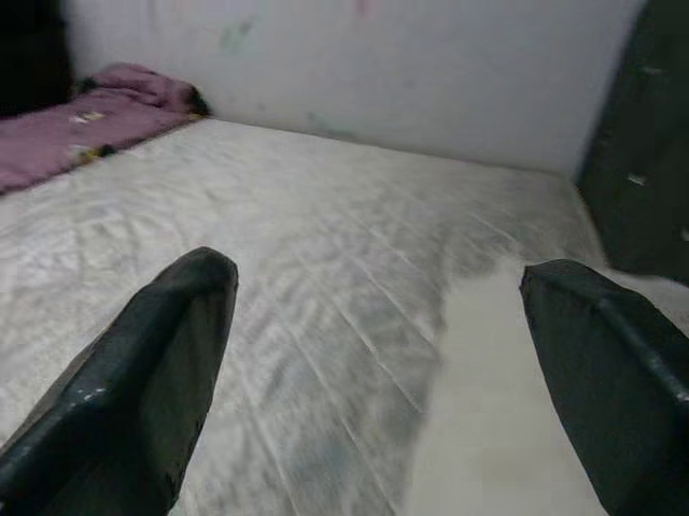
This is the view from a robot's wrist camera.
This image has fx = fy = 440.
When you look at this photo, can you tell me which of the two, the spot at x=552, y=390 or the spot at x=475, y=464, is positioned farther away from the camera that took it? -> The spot at x=475, y=464.
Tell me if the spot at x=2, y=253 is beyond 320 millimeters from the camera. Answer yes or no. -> Yes.
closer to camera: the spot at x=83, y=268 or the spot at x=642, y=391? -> The spot at x=642, y=391.
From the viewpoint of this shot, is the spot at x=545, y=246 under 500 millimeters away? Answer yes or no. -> No.
